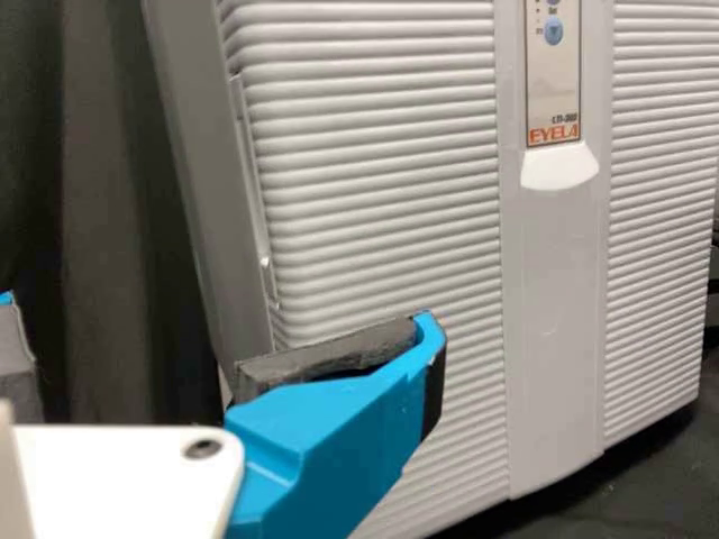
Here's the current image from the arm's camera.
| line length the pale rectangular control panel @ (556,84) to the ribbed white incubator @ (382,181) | 11.3 cm |
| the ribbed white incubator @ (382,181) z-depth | 23.2 cm |
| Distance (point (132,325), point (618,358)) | 44.4 cm |
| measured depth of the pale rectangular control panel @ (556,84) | 26.6 cm |
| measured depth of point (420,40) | 22.8 cm |
